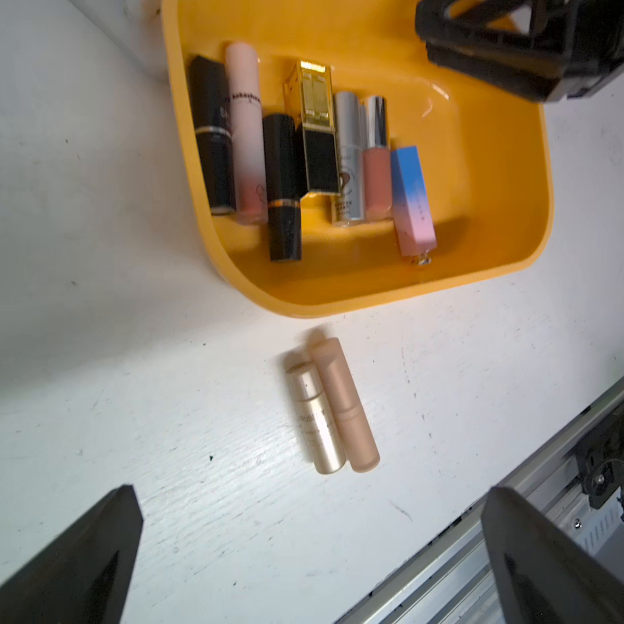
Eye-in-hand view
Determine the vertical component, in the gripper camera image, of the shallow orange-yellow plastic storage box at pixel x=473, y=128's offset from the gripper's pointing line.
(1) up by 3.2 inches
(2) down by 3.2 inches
(1) up by 3.2 inches
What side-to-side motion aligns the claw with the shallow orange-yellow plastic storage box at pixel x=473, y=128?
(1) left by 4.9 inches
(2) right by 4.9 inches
(2) right by 4.9 inches
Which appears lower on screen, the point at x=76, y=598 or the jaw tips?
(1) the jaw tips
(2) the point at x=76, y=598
(2) the point at x=76, y=598
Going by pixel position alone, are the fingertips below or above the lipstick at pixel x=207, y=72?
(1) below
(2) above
(1) below
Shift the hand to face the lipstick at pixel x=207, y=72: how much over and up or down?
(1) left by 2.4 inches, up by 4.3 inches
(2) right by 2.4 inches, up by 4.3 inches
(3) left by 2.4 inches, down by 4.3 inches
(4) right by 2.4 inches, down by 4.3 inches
(1) left by 2.4 inches, up by 4.3 inches
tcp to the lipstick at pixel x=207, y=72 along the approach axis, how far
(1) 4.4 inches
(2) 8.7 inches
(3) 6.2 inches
(3) 6.2 inches
